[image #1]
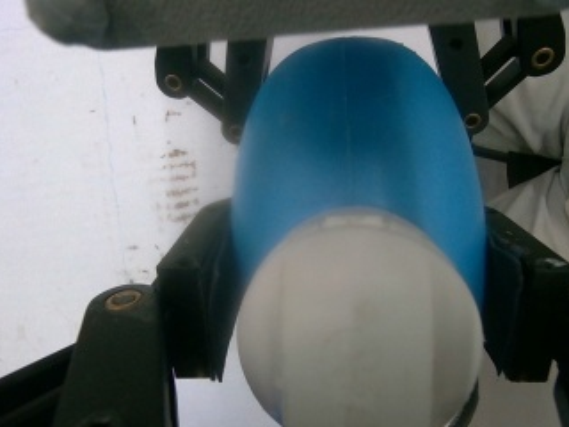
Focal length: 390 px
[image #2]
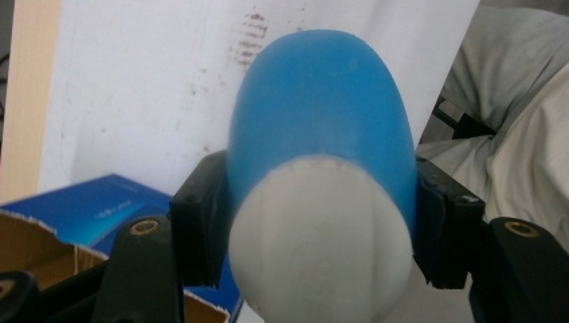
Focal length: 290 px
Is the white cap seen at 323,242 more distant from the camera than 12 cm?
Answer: No.
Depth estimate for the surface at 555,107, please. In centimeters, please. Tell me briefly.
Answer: 39.3 cm or so.
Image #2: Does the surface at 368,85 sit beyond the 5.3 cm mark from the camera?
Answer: Yes.
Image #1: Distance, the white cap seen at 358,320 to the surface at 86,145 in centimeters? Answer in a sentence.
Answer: It comes to 36.3 cm.
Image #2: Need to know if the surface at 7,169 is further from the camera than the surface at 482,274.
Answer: Yes.
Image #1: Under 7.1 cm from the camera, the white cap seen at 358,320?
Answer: Yes.
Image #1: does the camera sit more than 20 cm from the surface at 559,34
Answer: No.
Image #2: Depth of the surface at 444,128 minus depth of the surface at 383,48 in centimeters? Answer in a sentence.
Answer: I'd say 47.6 cm.
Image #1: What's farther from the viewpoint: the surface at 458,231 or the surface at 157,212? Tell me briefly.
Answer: The surface at 157,212.
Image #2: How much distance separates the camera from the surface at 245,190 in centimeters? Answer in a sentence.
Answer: The depth is 7.6 cm.
